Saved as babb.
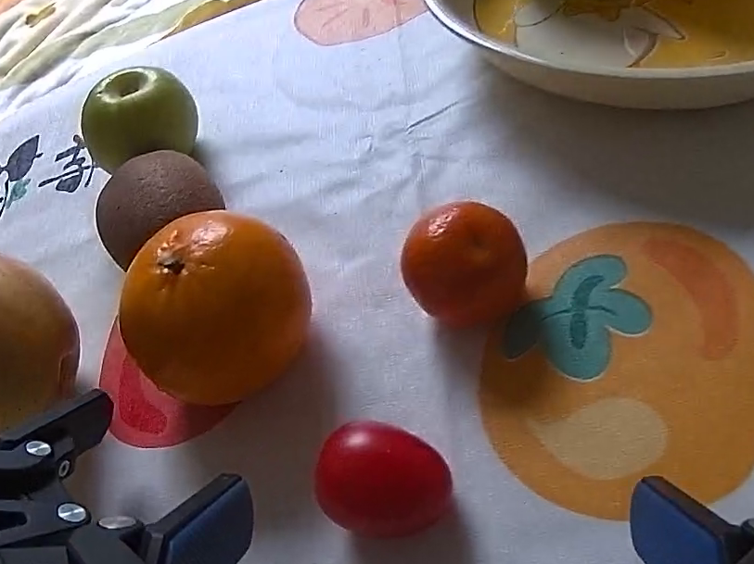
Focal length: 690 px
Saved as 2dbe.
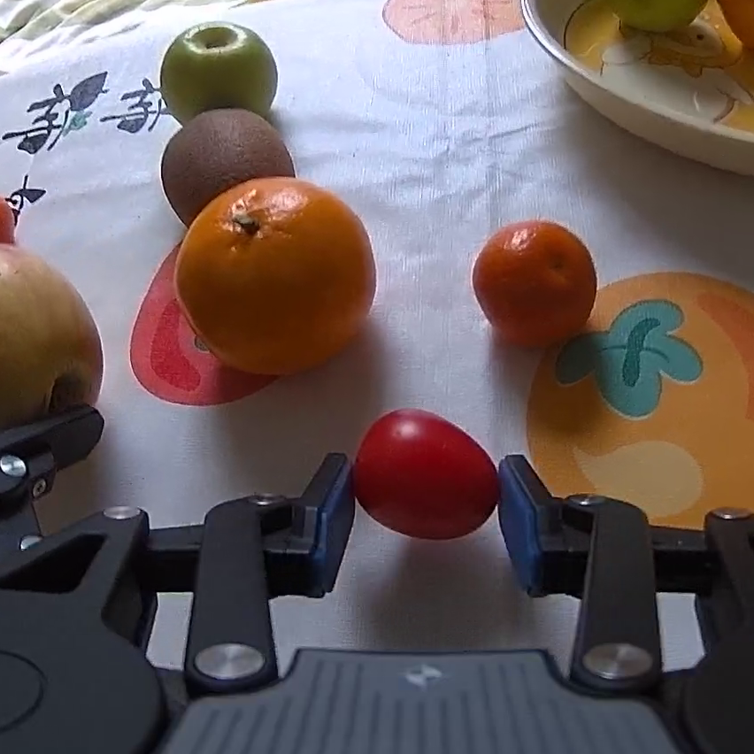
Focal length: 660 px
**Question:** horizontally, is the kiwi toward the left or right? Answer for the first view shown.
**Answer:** Left.

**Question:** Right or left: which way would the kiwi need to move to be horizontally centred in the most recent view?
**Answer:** Right.

